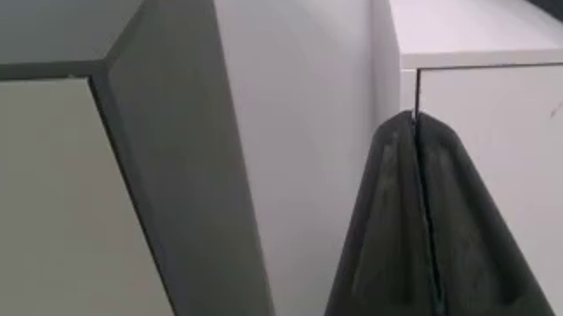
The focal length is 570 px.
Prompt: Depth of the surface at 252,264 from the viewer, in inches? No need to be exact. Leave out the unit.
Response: 22

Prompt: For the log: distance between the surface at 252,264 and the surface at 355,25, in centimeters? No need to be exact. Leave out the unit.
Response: 25

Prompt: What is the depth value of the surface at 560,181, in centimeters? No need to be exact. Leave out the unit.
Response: 27

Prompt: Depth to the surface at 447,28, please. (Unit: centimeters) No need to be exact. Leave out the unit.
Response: 24

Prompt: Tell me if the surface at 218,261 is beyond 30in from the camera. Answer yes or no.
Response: no

